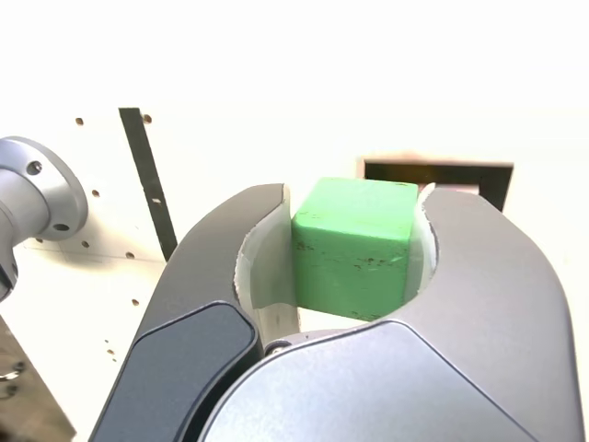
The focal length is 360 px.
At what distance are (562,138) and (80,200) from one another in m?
0.383

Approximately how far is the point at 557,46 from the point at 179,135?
252 millimetres

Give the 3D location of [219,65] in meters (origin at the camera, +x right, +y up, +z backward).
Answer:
(-0.050, 0.107, -0.247)

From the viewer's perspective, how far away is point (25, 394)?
2.083 meters

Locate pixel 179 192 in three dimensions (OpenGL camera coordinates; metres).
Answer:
(-0.096, 0.024, -0.309)

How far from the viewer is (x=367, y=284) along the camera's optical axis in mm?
116

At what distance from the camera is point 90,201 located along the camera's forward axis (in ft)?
1.105

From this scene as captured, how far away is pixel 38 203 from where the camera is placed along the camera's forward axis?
0.312 m

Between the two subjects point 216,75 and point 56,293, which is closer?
point 216,75

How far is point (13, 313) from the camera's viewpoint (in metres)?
0.470

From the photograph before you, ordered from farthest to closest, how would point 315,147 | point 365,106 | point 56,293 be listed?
point 56,293 > point 315,147 > point 365,106

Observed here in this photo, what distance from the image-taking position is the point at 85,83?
276 millimetres

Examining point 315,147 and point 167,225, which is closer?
point 315,147

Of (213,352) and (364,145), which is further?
(364,145)

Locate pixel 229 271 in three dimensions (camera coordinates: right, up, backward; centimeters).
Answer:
(-1.4, -1.1, -8.1)

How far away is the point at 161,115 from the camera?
10.85 inches

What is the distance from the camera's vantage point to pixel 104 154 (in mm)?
306

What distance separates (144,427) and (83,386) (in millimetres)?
592

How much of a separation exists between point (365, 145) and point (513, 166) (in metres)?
0.098

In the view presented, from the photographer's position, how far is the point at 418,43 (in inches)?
8.41

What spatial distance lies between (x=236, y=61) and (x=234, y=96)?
0.077 ft

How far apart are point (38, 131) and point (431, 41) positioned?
320 millimetres

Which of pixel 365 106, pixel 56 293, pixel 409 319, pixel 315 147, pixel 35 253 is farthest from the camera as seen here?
pixel 56 293
